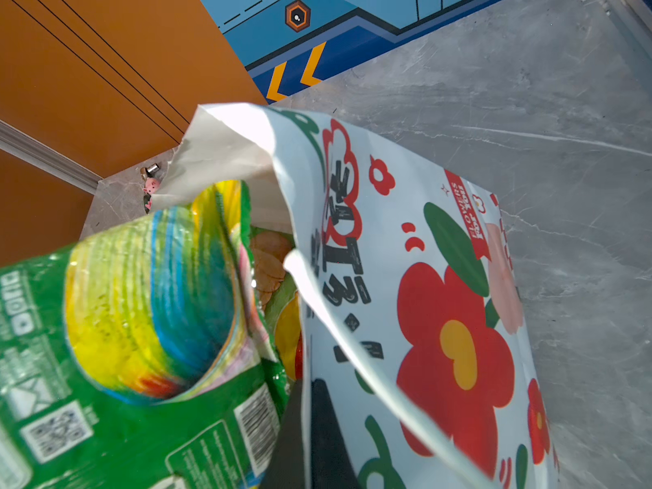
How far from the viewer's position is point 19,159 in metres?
0.625

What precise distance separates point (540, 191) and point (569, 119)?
0.097 meters

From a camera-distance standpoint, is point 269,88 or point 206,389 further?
point 269,88

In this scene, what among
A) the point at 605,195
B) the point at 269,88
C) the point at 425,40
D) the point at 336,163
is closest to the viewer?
the point at 336,163

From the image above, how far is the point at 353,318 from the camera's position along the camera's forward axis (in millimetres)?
116

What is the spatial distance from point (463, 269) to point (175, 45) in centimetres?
60.0

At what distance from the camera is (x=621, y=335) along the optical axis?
0.878 feet

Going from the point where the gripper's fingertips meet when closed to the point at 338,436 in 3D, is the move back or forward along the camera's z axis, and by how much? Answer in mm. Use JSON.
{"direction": "back", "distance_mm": 26}

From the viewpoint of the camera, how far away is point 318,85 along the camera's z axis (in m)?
0.542

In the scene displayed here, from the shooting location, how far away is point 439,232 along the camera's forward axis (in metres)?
0.168

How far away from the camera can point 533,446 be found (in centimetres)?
16.5

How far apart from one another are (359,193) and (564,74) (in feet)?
1.347

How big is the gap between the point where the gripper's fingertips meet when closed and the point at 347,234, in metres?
0.064

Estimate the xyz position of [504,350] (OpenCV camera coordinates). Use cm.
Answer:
(10.4, 5.8, 17.1)

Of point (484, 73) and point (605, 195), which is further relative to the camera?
point (484, 73)

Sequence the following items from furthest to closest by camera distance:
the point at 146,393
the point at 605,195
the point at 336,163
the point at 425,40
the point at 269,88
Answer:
the point at 269,88 → the point at 425,40 → the point at 605,195 → the point at 336,163 → the point at 146,393

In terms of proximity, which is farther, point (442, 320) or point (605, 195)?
point (605, 195)

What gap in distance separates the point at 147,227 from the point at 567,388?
354mm

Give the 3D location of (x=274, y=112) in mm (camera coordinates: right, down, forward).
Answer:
(-19, -45, 97)

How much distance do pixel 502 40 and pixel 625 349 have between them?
0.404 meters

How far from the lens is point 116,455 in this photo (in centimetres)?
7.5

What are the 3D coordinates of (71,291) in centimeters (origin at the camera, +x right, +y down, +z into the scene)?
(-7.5, 1.3, 7.6)

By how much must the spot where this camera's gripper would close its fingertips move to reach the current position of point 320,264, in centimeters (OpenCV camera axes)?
(0.5, -4.1, 1.4)

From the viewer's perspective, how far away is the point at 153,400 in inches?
3.17

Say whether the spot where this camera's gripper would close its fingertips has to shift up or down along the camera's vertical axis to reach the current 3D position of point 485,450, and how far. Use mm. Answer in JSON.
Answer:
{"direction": "down", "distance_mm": 45}

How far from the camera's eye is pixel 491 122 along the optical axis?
38.2cm

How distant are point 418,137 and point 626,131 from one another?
218mm
